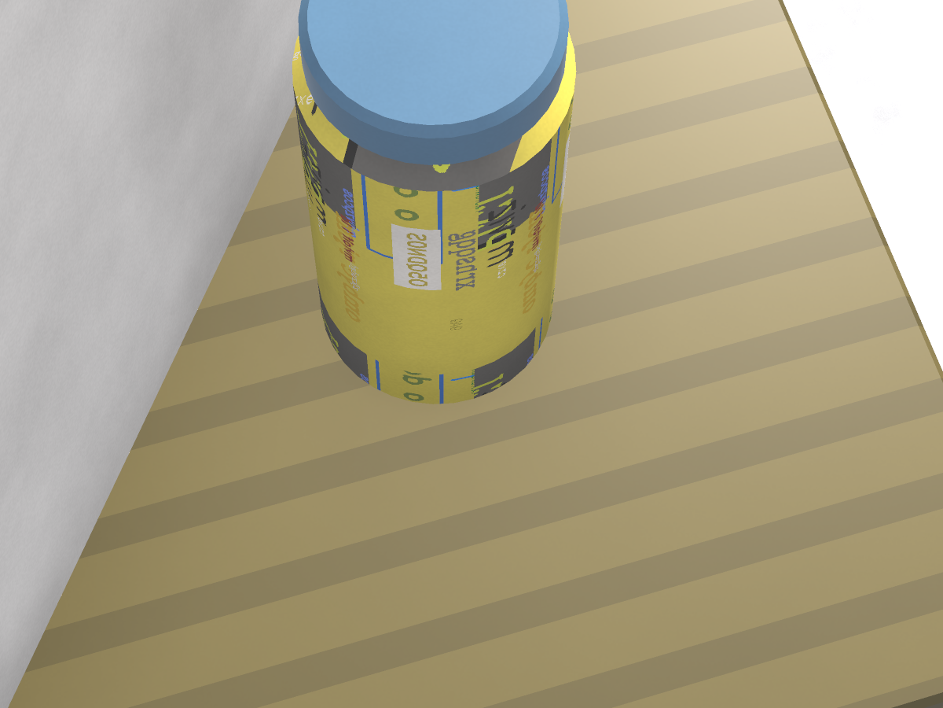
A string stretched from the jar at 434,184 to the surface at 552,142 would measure 2.8 cm.
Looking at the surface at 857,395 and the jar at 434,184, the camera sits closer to the jar at 434,184.
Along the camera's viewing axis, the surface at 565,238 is 58.7 cm out.
